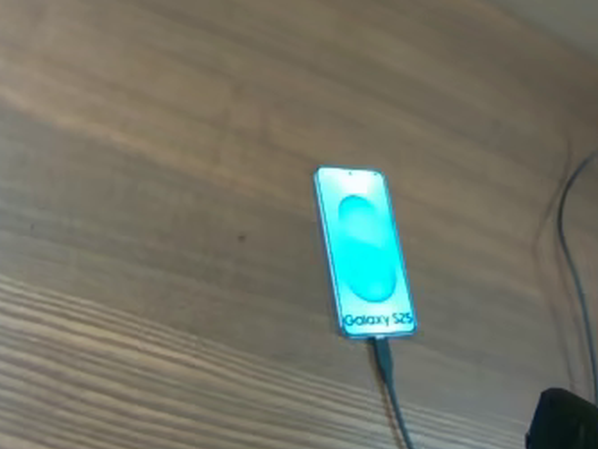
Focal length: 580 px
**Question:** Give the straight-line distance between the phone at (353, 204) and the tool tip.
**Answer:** 41.1 cm

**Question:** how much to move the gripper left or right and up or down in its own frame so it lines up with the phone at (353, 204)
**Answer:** 8.5 cm to the right, 13.7 cm down

